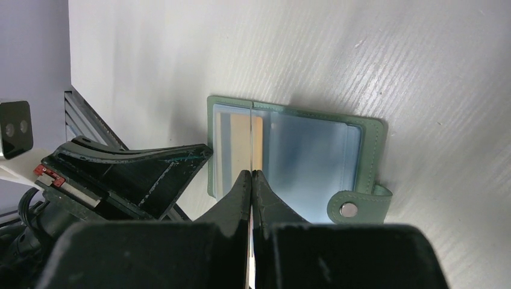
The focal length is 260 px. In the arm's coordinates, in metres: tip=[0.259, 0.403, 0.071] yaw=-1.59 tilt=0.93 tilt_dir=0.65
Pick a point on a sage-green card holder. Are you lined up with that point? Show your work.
Sage-green card holder: pixel (314, 150)
Spot straight below the gripper: (304, 154)
Error right in the image: about 0.009 m
Error up in the image: about 0.005 m
Image right, in the arm's axes = (cos(yaw), sin(yaw)) = (cos(-1.59), sin(-1.59)) = (-0.019, -1.000)
Image up, in the arm's axes = (-sin(yaw), cos(yaw)) = (1.000, -0.019)
Move = error right * image right + error up * image up = 0.009 * (-0.019, -1.000) + 0.005 * (1.000, -0.019) = (0.005, -0.009) m
Goal = tip + move = (0.259, 0.403) + (0.005, -0.009) = (0.264, 0.394) m
Distance to move = sqrt(0.005^2 + (-0.009)^2) = 0.010 m
Lined up (within 0.02 m)? 0.010 < 0.02, so yes
